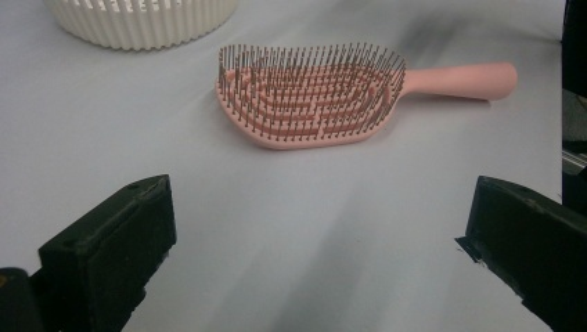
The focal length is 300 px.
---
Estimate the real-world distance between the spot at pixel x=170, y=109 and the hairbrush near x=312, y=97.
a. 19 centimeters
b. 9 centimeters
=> b
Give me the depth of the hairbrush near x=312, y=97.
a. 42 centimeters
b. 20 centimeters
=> b
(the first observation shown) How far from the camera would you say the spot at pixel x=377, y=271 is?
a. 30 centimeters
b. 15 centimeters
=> b
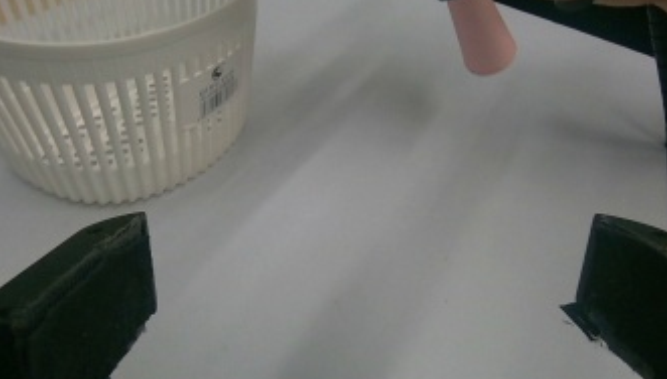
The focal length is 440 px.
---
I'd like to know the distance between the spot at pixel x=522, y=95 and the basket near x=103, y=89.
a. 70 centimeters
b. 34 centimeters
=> b
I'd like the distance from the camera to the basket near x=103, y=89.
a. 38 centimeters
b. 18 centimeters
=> b
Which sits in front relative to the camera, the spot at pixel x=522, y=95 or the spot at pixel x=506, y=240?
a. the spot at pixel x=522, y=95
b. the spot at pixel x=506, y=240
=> b
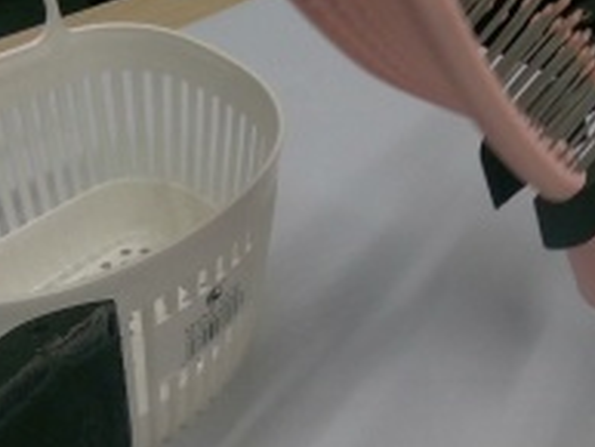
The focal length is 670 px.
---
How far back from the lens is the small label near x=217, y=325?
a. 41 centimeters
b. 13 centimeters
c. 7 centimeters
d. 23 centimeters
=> d
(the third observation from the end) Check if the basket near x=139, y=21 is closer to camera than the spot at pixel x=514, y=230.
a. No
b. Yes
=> a
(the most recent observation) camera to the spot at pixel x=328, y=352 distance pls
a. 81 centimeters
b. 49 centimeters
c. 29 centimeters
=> c
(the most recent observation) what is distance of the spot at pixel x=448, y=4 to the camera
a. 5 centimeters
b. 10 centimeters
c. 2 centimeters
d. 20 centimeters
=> b
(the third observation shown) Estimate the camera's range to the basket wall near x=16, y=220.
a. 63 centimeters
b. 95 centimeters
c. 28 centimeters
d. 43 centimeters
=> c
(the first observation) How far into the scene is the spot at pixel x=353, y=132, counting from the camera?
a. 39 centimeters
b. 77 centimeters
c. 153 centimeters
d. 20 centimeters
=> d
